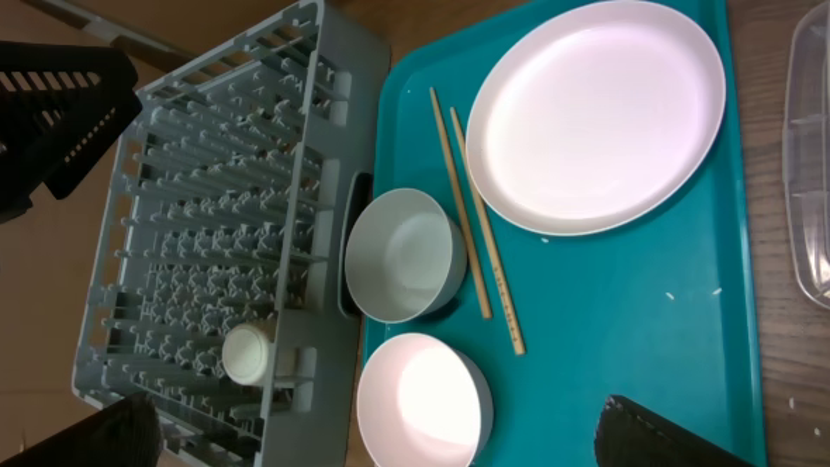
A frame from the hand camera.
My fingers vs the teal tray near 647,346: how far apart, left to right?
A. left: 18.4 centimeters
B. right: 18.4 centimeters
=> B. right: 18.4 centimeters
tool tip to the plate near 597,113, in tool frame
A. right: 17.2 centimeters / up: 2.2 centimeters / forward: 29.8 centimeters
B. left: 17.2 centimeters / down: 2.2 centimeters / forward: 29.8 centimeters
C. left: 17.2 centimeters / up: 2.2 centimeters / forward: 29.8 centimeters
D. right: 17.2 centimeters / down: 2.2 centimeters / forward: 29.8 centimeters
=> A. right: 17.2 centimeters / up: 2.2 centimeters / forward: 29.8 centimeters
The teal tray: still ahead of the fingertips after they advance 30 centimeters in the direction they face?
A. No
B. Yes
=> A. No
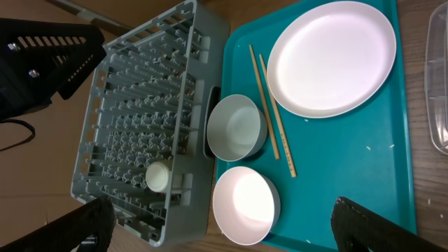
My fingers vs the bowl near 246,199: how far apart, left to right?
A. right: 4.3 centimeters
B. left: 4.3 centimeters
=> A. right: 4.3 centimeters
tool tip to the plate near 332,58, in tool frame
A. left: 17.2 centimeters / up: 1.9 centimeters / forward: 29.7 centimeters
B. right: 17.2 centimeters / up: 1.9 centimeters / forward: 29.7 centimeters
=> B. right: 17.2 centimeters / up: 1.9 centimeters / forward: 29.7 centimeters
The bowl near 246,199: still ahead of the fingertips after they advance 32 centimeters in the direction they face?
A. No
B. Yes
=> A. No
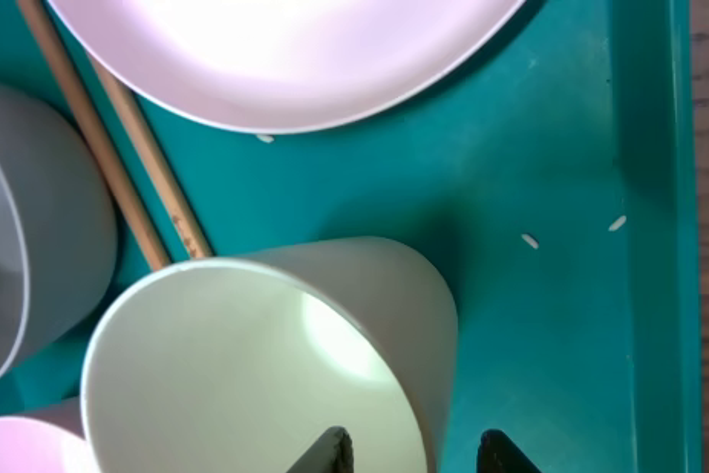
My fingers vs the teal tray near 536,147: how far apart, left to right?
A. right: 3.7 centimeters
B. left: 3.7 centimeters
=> A. right: 3.7 centimeters
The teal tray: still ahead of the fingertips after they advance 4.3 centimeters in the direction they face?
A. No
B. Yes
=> B. Yes
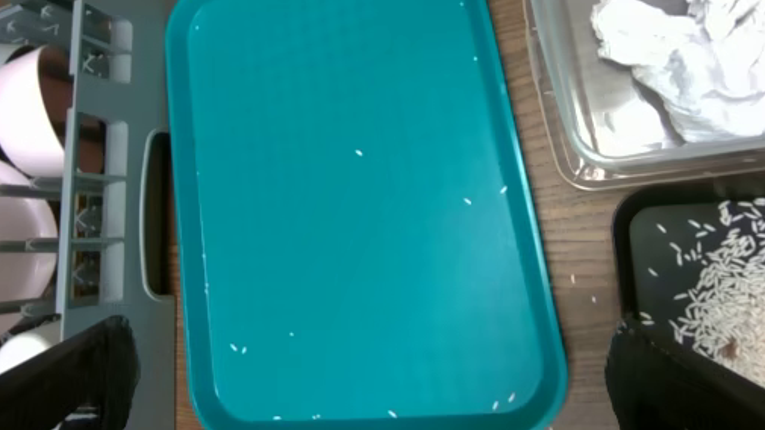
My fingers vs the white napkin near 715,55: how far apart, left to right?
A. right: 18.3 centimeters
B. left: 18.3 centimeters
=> A. right: 18.3 centimeters
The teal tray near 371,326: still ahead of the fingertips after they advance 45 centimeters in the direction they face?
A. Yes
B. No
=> B. No
